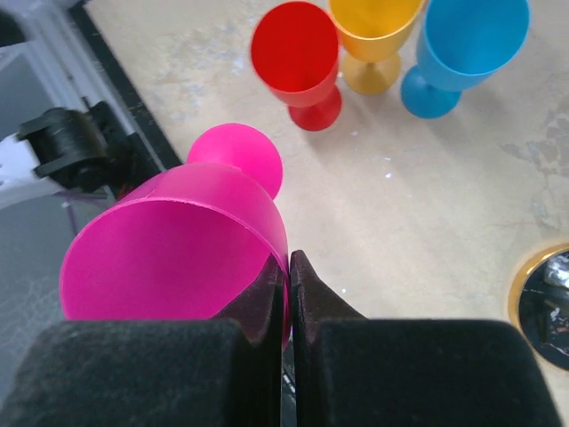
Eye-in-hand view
Report the depth value at the spot at (40, 253). Reply in plain English.
55.9 centimetres or so.

Report the depth value at the spot at (220, 143). Reply in plain English.
25.6 centimetres or so.

Report the depth value at the spot at (75, 91). Reply in plain English.
54.3 centimetres or so.

Report the depth value at the spot at (455, 77). Reply in plain English.
29.5 centimetres or so.

Report the depth value at the spot at (7, 148). Reply in plain English.
37.6 centimetres or so.

Report the depth value at the spot at (351, 277). Reply in plain English.
47.3 centimetres or so.

how far apart the spot at (7, 148) and the spot at (220, 143)
Reply in plain English.
Best guess: 28.5 centimetres.

is the spot at (160, 123) closer than 20 centimetres to the camera
no

